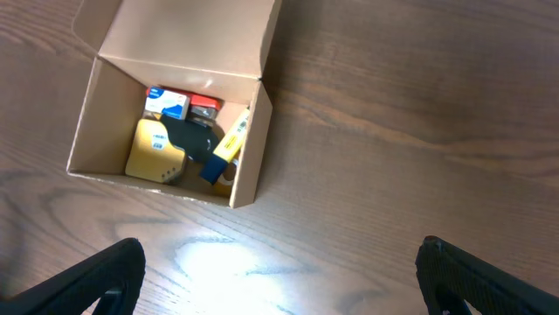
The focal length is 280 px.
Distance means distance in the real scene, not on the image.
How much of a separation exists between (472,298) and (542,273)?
1.248 feet

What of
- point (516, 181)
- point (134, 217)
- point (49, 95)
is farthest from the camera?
point (49, 95)

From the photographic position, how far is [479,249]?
0.336 m

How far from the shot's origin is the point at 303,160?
37.4cm

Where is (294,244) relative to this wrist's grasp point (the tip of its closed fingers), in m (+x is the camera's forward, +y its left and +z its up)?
(0.268, -0.023, -0.078)

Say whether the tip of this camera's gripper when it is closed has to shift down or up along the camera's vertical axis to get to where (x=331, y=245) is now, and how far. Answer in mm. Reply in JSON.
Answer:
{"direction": "down", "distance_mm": 78}

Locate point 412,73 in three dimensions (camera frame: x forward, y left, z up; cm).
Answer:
(37.0, -17.9, 10.8)

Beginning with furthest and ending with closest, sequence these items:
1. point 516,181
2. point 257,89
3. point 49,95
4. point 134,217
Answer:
point 49,95 → point 134,217 → point 516,181 → point 257,89

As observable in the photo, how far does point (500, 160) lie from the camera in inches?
13.58

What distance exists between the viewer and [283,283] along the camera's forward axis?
359mm

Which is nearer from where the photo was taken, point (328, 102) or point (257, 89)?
point (257, 89)

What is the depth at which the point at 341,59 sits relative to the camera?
1.261ft

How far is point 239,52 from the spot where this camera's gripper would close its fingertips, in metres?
0.251

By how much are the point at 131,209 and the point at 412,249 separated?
37.6cm

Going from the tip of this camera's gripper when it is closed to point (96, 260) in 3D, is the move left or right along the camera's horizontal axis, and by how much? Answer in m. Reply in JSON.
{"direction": "left", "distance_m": 0.049}

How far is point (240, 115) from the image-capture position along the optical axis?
389 millimetres

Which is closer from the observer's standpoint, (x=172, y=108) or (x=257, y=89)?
(x=257, y=89)

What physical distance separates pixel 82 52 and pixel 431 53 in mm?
510

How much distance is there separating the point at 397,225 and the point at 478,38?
265mm

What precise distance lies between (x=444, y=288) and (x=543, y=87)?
411 mm

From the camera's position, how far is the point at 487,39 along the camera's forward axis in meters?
0.364

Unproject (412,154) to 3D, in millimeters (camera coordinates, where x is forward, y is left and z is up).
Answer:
(358, -172, 2)

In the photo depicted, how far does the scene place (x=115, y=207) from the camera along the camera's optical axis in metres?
0.398

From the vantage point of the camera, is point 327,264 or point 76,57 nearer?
point 327,264

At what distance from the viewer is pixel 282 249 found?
14.33 inches

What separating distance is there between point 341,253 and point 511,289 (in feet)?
1.011

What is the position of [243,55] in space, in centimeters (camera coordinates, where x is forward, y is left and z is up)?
(29.7, 3.5, 10.5)
